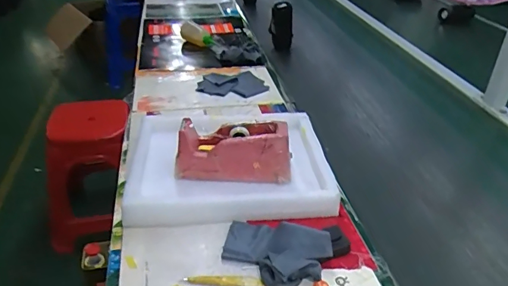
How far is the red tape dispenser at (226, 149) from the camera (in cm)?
76.9
